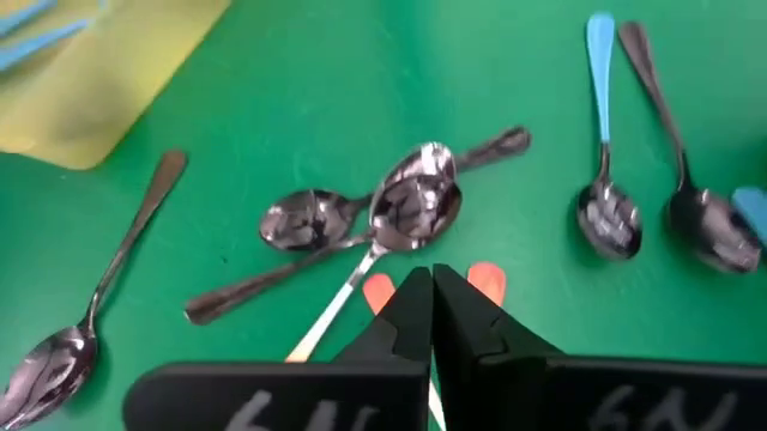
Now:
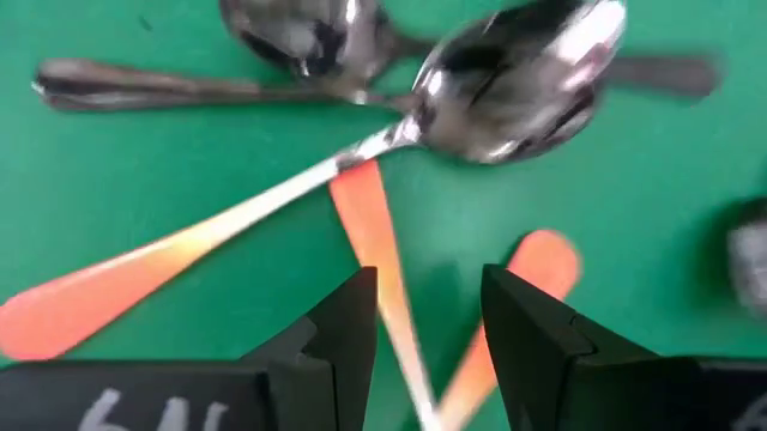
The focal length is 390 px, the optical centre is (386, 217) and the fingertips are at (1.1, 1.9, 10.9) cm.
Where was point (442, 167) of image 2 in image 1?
[405, 257]
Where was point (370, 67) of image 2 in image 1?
[343, 227]
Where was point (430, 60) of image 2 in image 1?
[371, 210]
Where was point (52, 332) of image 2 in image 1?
out of view
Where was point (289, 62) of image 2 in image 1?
[305, 247]
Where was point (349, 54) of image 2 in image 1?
[329, 227]
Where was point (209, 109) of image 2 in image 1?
[272, 288]
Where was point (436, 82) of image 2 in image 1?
[377, 220]
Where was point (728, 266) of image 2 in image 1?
[583, 231]
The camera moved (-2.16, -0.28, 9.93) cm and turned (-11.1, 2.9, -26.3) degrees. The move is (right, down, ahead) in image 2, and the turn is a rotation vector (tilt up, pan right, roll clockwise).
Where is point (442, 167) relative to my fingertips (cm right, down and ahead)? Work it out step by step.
Same point in image 1: (405, 257)
Lens distortion: small
Without the rotation = (405, 257) rotated by (11.1, -2.9, 26.3) degrees = (383, 184)
Shift in x = 383 − 442 = -59 px
Pixels from centre = 383 − 386 = -3 px
Depth = (focal length × move right − pixels from centre × move ahead) / shift = (390 × (-2.16) − (-3) × 9.93) / (-59) = (-842.4 − (-29.79)) / (-59) = -812.61 / (-59) = 13.8 cm
Right of the camera = (x − centre x) × depth / focal length = (442 − 386) × 13.8 / 390 = 2.0 cm
Down from the camera = (y − centre y) × depth / focal length = (167 − 217) × 13.8 / 390 = -1.8 cm
Offset = (right, down, depth) − fingertips = (2.0, -1.8, 13.8) − (1.1, 1.9, 10.9) = (0.9, -3.7, 2.9) cm
Between the fingers? no
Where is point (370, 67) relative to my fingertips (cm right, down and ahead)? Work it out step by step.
Same point in image 1: (343, 227)
Lens distortion: small
Without the rotation = (343, 227) rotated by (11.1, -2.9, 26.3) degrees = (340, 128)
Shift in y = 128 − 67 = 61 px
Pixels from centre = 128 − 217 = -89 px
Depth = (focal length × move down − pixels from centre × move ahead) / shift = (390 × (-0.28) − (-89) × 9.93) / 61 = (-109.2 − (-883.77)) / 61 = 774.57 / 61 = 12.7 cm
Right of the camera = (x − centre x) × depth / focal length = (370 − 386) × 12.7 / 390 = -0.5 cm
Down from the camera = (y − centre y) × depth / focal length = (67 − 217) × 12.7 / 390 = -4.9 cm
Offset = (right, down, depth) − fingertips = (-0.5, -4.9, 12.7) − (1.1, 1.9, 10.9) = (-1.6, -6.8, 1.8) cm
Between the fingers? no
